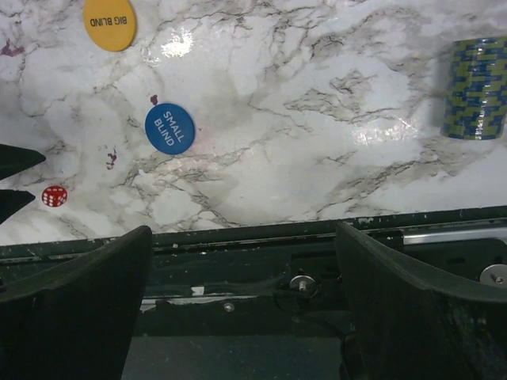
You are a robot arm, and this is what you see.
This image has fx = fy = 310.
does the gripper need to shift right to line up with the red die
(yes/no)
No.
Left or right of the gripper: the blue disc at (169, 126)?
I'm going with left.
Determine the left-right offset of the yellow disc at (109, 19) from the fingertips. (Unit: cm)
Best guess: 12cm to the left.
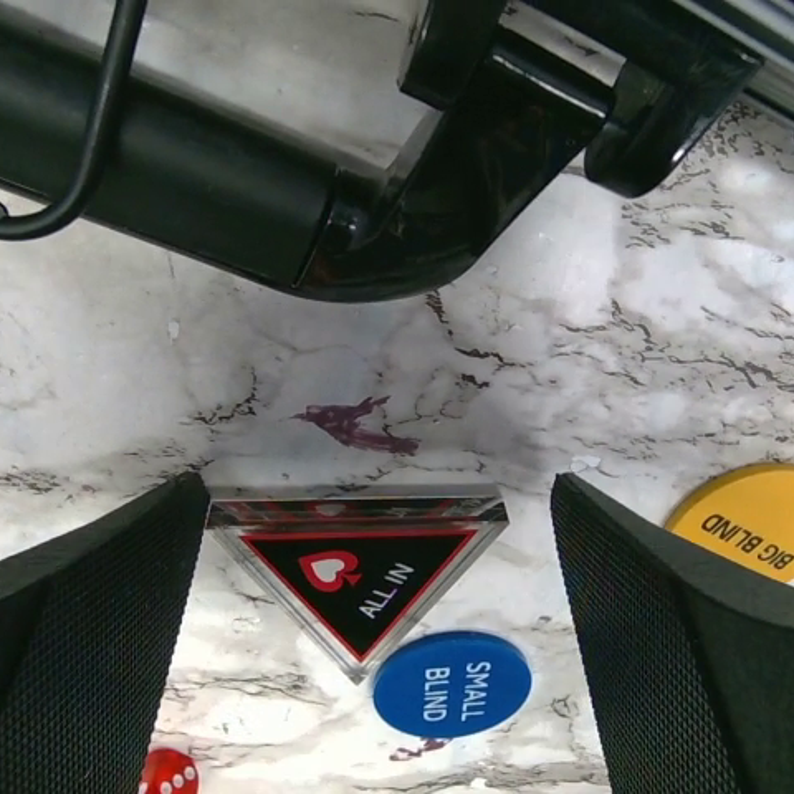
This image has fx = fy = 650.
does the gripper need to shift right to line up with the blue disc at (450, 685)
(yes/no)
Yes.
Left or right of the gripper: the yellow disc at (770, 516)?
I'm going with right.
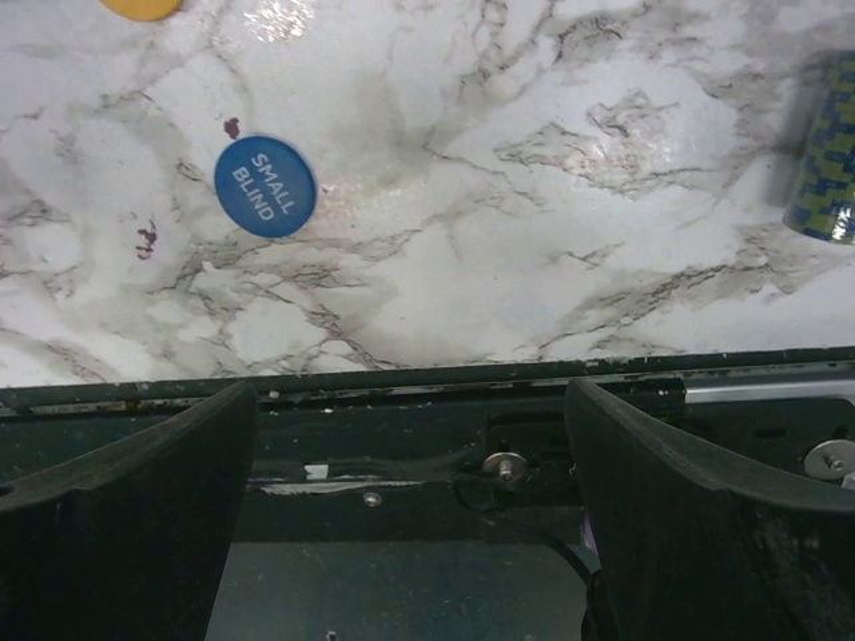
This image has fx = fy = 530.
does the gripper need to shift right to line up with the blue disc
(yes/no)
No.
